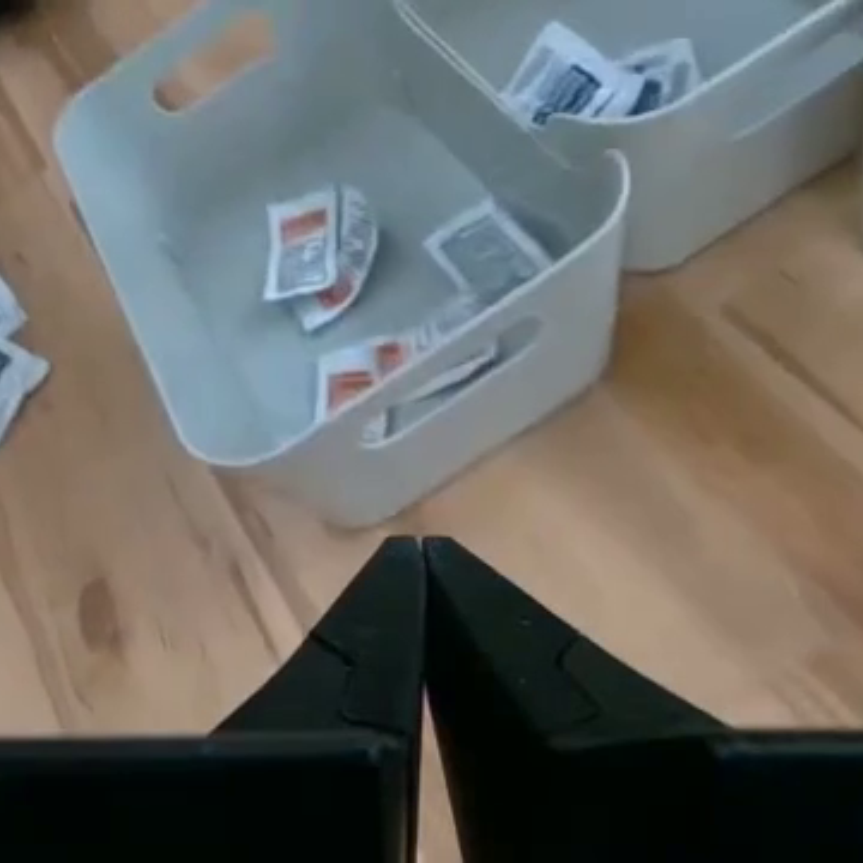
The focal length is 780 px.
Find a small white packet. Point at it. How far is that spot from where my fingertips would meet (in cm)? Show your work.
Where the fingertips would meet: pixel (430, 561), depth ≈ 10.9 cm
Small white packet: pixel (322, 308), depth ≈ 31.0 cm
Forward = object depth − fingertip depth = 31.0 − 10.9 = 20.1 cm
Right of the fingertips ≈ -2.3 cm
Down from the fingertips ≈ -6.7 cm
Distance = √(forward² + right² + down²) = √(20.1² + (-2.3)² + (-6.7)²) = 21.3 cm
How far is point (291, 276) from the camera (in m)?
0.316
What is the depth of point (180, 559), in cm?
28.9
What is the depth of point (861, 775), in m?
0.035
